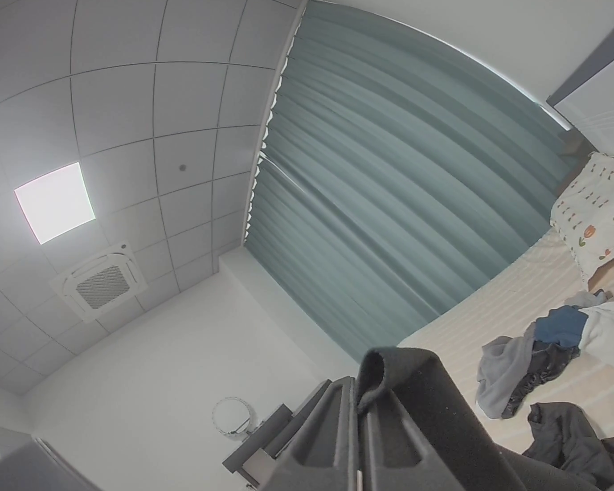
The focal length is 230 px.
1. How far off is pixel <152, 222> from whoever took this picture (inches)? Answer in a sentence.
In camera coordinates, pixel <152, 222> has a depth of 88.2 inches.
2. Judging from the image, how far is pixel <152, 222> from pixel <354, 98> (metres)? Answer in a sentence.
The estimated distance from pixel <354, 98> to pixel <152, 222> is 2.243 metres.
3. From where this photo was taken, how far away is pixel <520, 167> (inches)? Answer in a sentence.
The z-distance from the camera to pixel <520, 167> is 39.7 inches.
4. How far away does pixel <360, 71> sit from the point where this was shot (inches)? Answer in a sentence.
Looking through the camera, pixel <360, 71> is about 59.3 inches away.
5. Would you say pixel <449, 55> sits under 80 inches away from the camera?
yes
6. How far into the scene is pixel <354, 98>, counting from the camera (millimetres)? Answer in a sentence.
Pixel <354, 98> appears at a camera distance of 1631 millimetres.
